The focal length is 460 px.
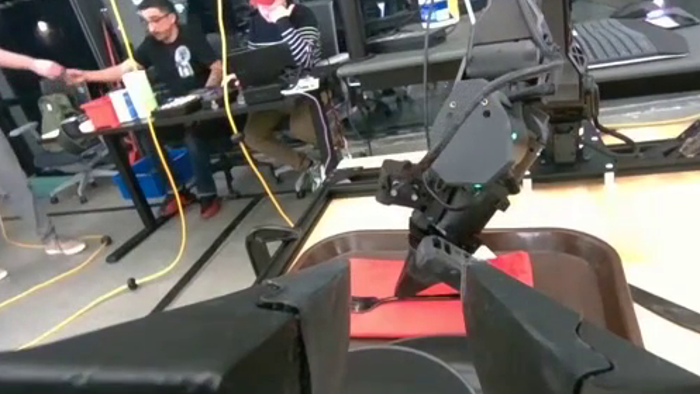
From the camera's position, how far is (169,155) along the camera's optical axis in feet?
9.213

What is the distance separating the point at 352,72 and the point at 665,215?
2.192ft

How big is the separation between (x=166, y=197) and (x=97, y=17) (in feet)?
4.817

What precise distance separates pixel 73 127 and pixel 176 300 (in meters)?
0.950

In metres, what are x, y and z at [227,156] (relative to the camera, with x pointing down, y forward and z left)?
(-0.244, 2.793, 0.748)

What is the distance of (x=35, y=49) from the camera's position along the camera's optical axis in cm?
355.1

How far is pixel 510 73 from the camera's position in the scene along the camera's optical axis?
1.264 feet

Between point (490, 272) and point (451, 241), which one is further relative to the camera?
point (451, 241)

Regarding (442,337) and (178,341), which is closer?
(178,341)

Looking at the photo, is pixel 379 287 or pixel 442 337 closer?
pixel 442 337

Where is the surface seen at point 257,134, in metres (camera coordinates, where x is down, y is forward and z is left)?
(-0.324, 2.375, 0.482)

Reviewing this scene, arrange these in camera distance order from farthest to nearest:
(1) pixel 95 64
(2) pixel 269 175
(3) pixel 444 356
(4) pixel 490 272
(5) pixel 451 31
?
(1) pixel 95 64 > (2) pixel 269 175 > (5) pixel 451 31 > (3) pixel 444 356 > (4) pixel 490 272

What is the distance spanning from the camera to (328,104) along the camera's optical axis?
2045 millimetres

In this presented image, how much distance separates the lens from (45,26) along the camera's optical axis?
3.464 metres

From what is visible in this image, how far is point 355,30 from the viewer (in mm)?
1027

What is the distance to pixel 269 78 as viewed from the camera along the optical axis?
6.546 feet

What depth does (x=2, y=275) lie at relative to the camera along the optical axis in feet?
8.528

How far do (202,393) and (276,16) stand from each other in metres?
2.352

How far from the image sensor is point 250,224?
253.5 centimetres

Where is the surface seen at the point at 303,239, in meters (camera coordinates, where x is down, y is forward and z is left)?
(0.060, 0.632, 0.064)

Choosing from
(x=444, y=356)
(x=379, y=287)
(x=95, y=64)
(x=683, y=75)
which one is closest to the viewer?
(x=444, y=356)

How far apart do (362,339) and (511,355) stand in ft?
1.256

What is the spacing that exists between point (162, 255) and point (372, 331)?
2.242m
